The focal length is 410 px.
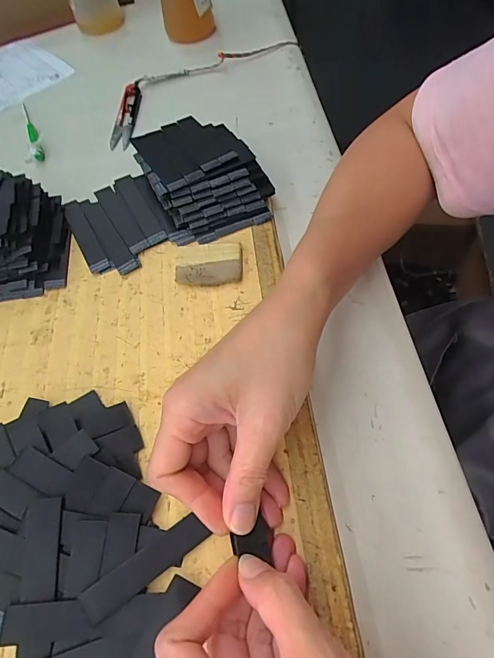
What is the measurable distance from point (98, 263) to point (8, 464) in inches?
6.84

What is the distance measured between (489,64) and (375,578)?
326 millimetres

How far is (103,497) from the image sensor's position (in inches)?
9.39

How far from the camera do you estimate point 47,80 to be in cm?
53.9

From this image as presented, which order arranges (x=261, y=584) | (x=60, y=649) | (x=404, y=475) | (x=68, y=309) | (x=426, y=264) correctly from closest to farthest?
1. (x=261, y=584)
2. (x=60, y=649)
3. (x=404, y=475)
4. (x=68, y=309)
5. (x=426, y=264)

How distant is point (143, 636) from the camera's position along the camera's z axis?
21.2 cm

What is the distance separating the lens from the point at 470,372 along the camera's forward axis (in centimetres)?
36.4

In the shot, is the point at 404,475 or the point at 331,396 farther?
the point at 331,396

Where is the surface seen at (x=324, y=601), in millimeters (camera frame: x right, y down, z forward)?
(41, 145, 216)

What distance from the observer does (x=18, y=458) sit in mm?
242

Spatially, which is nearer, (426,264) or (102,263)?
(102,263)

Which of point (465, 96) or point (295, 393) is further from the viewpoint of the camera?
point (465, 96)

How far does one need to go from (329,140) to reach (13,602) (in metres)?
0.444

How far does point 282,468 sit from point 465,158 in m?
0.243

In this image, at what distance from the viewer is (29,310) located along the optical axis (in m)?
0.332

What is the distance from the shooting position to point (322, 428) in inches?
10.83

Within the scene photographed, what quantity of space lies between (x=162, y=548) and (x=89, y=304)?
0.193m

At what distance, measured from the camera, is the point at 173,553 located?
0.232 metres

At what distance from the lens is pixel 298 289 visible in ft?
0.750

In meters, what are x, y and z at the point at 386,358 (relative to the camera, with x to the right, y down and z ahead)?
(0.101, 0.021, 0.294)

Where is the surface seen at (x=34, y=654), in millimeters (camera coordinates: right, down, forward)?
(-109, 168, 209)

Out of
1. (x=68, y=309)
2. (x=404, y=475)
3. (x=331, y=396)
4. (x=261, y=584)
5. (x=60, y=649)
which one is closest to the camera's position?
(x=261, y=584)

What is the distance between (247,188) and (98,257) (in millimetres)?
142
